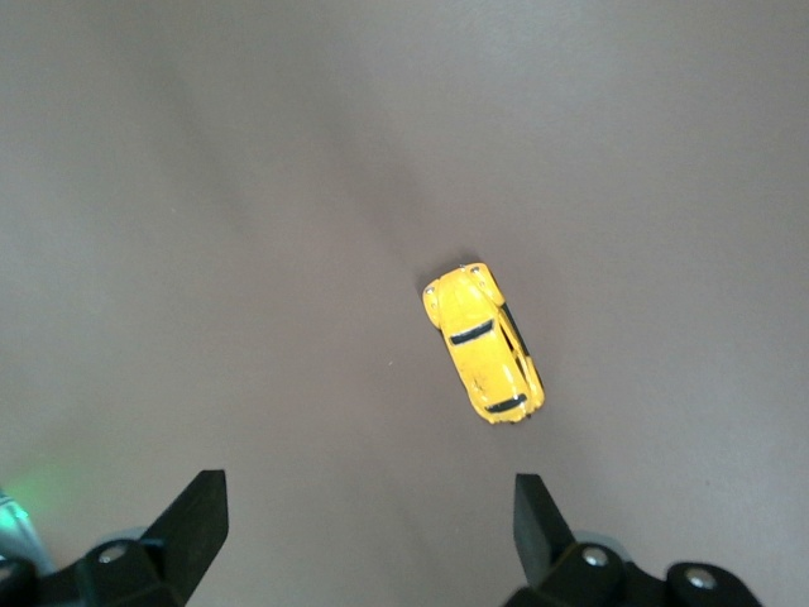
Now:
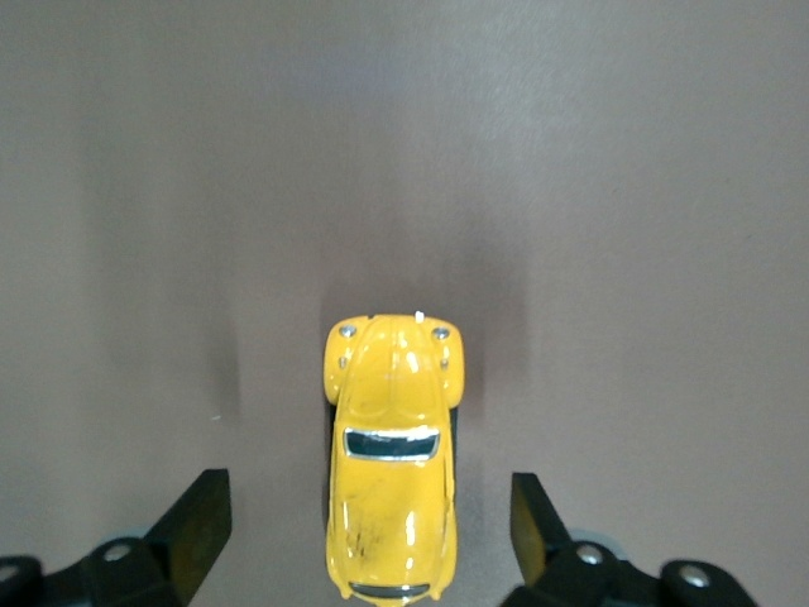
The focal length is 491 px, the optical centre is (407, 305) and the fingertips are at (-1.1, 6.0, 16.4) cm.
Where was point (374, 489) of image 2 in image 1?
[472, 356]
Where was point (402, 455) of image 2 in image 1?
[479, 335]
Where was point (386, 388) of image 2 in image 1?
[458, 308]
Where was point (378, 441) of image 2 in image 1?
[466, 334]
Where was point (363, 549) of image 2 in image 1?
[480, 386]
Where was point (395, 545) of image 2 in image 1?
[495, 379]
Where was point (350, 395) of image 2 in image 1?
[444, 319]
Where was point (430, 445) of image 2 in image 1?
[490, 325]
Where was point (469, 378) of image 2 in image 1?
[502, 286]
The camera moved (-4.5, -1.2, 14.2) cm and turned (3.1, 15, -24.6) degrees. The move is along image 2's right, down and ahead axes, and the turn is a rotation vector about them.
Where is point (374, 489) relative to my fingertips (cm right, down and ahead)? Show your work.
In image 1: (472, 356)
Lens distortion: small
Without the rotation = (472, 356) rotated by (-3.1, -15, 24.6) degrees = (313, 378)
Shift in y = 378 - 489 = -111 px
Pixels from centre = 378 - 305 = 73 px
Depth = (focal length * move down - pixels from centre * move ahead) / shift = (491 * (-1.2) - 73 * 14.2) / (-111) = (-589.2 - 1036.6) / (-111) = -1625.8 / (-111) = 14.6 cm
Right of the camera = (x - centre x) * depth / focal length = (374 - 407) * 14.6 / 491 = -1.0 cm
Down from the camera = (y - centre y) * depth / focal length = (489 - 305) * 14.6 / 491 = 5.5 cm
Offset = (right, down, depth) - fingertips = (-1.0, 5.5, 14.6) - (-1.1, 6.0, 16.4) = (0.1, -0.5, -1.8) cm
Between the fingers? yes
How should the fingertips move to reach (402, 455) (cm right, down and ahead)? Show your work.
In image 1: (479, 335)
Lens distortion: small
Without the rotation = (479, 335) rotated by (-3.1, -15, 24.6) degrees = (329, 361)
Shift in y = 361 - 455 = -94 px
Pixels from centre = 361 - 305 = 56 px
Depth = (focal length * move down - pixels from centre * move ahead) / shift = (491 * (-1.2) - 56 * 14.2) / (-94) = (-589.2 - 795.2) / (-94) = -1384.4 / (-94) = 14.7 cm
Right of the camera = (x - centre x) * depth / focal length = (402 - 407) * 14.7 / 491 = -0.1 cm
Down from the camera = (y - centre y) * depth / focal length = (455 - 305) * 14.7 / 491 = 4.5 cm
Offset = (right, down, depth) - fingertips = (-0.1, 4.5, 14.7) - (-1.1, 6.0, 16.4) = (1.0, -1.5, -1.7) cm
Between the fingers? maybe
